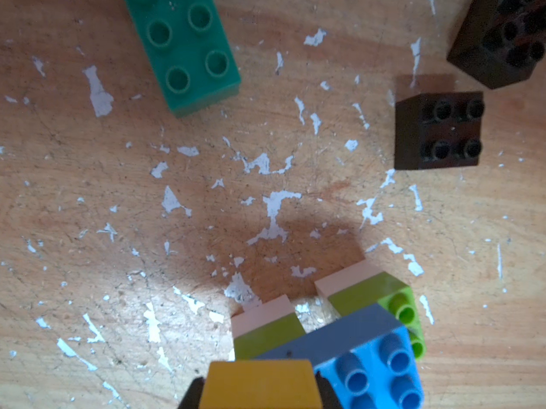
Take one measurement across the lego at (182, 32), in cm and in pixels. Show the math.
Actual size ~ 3.0 cm
Opposite edges: (144, 48), (219, 18)
Size in pixels = sqrt((219 - 144)**2 + (48 - 18)**2) = 81 px
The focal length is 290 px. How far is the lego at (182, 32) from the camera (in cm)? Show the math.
Depth = focal length * actual size / size in pixels = 290 * 3.0 / 81 = 10.7 cm
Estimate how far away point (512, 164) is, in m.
0.158
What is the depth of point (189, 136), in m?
0.133
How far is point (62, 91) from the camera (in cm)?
12.4
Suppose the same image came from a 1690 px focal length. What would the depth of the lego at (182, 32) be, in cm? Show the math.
Depth = focal length * actual size / size in pixels = 1690 * 3.0 / 81 = 62.6 cm
